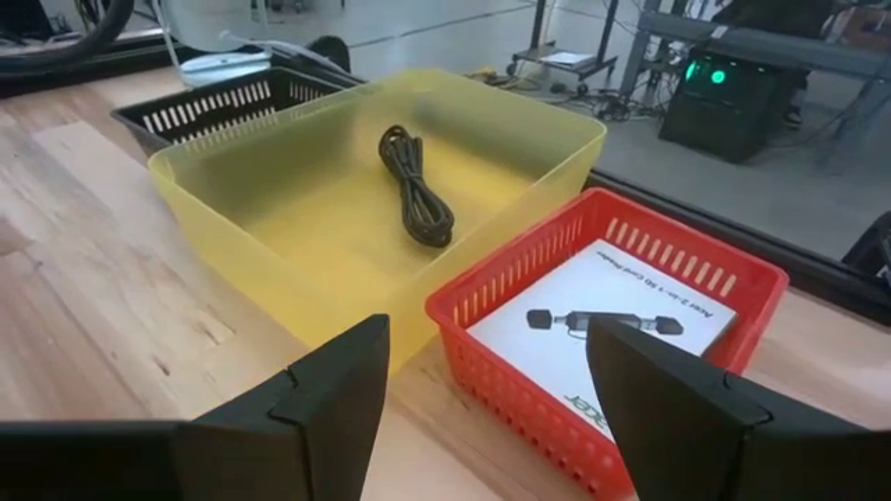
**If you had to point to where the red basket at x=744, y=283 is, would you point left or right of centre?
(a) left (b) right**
b

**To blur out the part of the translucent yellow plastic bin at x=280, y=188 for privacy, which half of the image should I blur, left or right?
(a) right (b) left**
b

